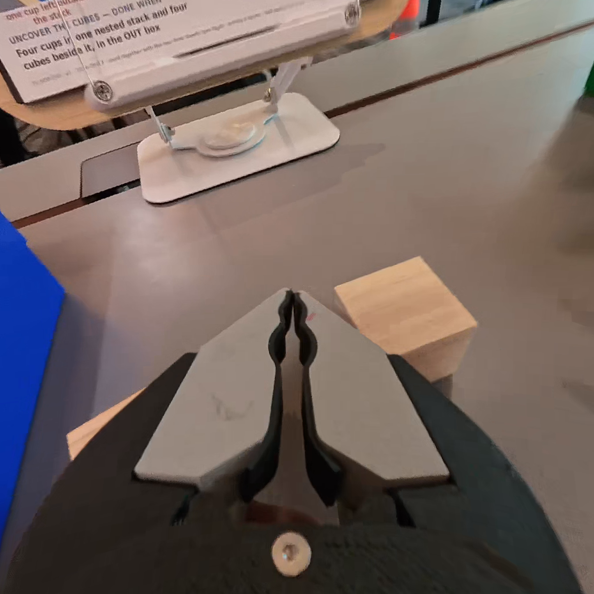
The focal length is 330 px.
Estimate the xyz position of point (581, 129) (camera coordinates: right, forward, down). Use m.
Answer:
(0.264, 0.325, -0.153)

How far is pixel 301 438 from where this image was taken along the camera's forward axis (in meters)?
0.18

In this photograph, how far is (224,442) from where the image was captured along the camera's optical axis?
0.223 feet

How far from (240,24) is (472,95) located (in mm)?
281

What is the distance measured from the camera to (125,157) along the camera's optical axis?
436 millimetres

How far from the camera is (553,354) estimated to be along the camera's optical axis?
188 mm

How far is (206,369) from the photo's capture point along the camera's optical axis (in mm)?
89

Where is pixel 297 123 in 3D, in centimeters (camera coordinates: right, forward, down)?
(-0.1, 41.5, -20.4)

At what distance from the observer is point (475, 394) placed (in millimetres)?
180

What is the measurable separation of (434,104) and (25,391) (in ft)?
1.56

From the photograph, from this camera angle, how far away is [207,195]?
0.35 metres

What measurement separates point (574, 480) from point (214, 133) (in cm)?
44.2

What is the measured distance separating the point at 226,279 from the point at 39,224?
0.827 ft

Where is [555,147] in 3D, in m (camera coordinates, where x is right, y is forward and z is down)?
(0.232, 0.313, -0.132)

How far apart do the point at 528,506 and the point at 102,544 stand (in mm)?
74

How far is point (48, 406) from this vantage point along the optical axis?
21.5cm

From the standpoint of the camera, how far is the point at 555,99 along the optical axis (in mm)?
367
